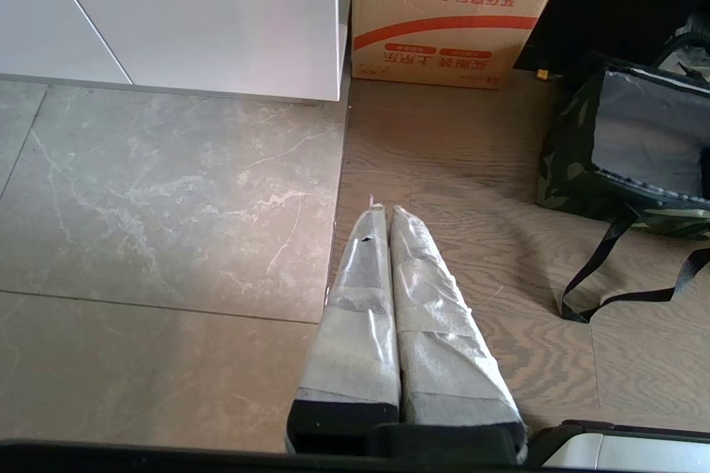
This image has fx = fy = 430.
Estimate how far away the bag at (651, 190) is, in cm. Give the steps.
True size ≈ 37.4 cm
Edges: (651, 67), (651, 301)
Size in pixels = 301 - 67 = 234 px
Distance from the camera = focal length · true size / size in pixels = 430 · 37.4 / 234 = 68.7 cm
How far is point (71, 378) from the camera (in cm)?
66.7
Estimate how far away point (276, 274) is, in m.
0.729
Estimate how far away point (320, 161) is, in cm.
81.4
